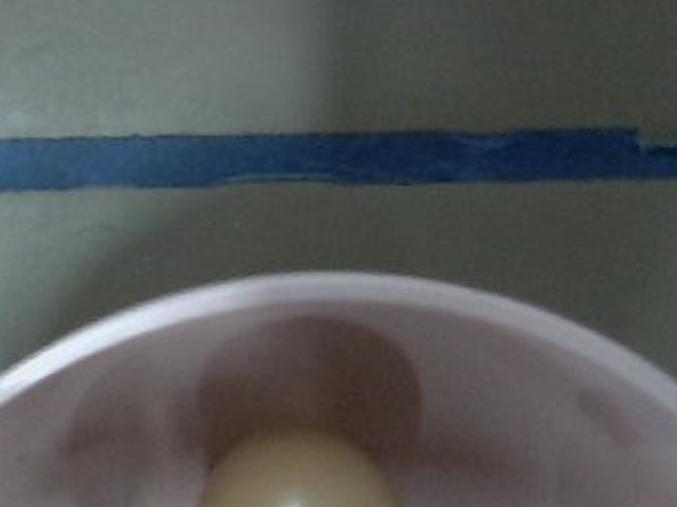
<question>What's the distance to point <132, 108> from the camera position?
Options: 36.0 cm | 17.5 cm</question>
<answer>17.5 cm</answer>
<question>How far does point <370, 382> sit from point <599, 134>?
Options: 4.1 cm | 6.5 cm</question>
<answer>6.5 cm</answer>
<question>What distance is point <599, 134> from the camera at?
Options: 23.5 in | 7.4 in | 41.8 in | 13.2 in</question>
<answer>7.4 in</answer>
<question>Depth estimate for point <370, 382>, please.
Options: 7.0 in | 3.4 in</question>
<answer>7.0 in</answer>
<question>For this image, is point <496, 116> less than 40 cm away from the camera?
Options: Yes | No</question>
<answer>Yes</answer>
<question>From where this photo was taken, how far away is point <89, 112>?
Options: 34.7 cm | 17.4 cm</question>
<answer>17.4 cm</answer>
